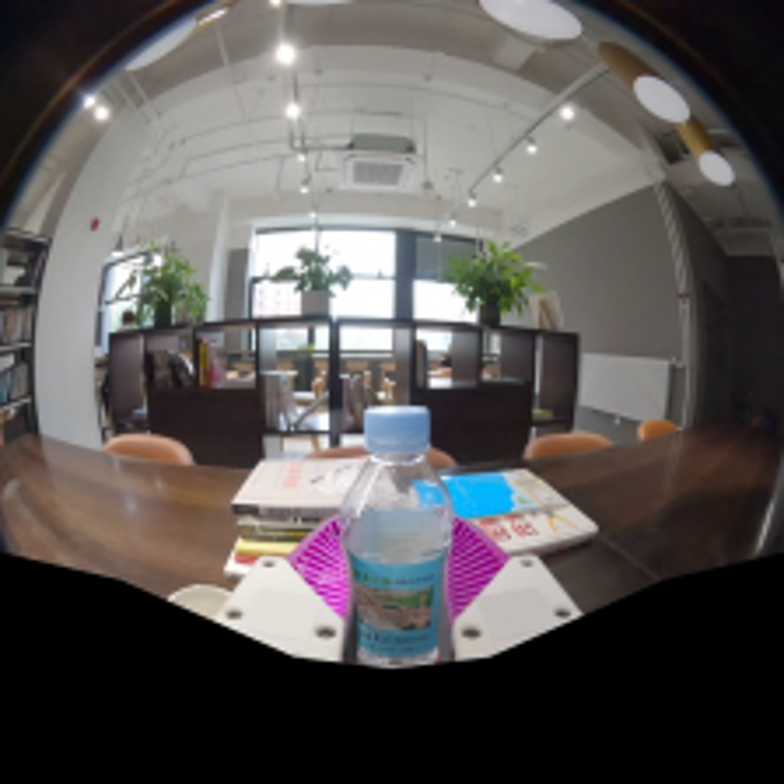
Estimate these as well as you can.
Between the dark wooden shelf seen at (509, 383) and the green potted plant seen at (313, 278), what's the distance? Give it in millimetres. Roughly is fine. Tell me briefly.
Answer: About 1228 mm apart.
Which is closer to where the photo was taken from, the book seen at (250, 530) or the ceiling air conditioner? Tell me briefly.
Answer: The book is in front.
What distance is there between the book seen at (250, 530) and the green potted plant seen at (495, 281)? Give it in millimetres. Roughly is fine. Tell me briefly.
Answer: Straight line: 1683 mm.
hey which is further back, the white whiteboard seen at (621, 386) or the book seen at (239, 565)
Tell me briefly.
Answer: The white whiteboard, I'd say.
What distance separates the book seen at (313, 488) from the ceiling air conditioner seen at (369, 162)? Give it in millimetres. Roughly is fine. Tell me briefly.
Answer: 3428 mm
